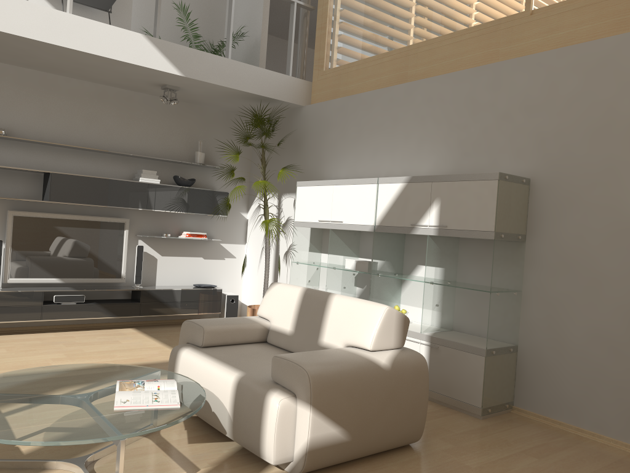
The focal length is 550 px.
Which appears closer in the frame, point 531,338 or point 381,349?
point 381,349

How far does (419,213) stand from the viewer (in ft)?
14.4

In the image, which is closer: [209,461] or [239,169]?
[209,461]

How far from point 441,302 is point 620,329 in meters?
1.32

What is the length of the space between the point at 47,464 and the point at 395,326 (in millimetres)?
1969

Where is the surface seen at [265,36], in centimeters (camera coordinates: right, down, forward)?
(-67, -269, 736)

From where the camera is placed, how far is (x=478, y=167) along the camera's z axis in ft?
14.6

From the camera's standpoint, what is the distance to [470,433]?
11.7 feet

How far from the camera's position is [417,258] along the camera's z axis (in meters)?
4.92

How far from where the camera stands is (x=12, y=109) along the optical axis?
5.51 m

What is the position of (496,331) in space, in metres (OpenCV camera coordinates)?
(1.31, 0.68, 3.92)

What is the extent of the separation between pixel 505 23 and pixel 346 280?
8.84ft

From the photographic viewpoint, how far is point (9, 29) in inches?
177

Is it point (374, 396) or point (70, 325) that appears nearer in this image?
point (374, 396)

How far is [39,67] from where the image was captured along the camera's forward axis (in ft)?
18.1

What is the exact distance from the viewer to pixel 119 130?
6.18 meters

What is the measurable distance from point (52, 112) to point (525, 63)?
465cm

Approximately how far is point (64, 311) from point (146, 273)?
1072 mm

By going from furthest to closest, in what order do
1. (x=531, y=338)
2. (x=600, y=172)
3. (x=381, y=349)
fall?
(x=531, y=338), (x=600, y=172), (x=381, y=349)

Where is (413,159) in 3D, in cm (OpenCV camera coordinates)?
(91, -70, 501)

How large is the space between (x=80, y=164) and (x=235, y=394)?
4.01 m

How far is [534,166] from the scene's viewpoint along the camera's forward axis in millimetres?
4071

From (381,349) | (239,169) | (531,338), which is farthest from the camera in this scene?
(239,169)
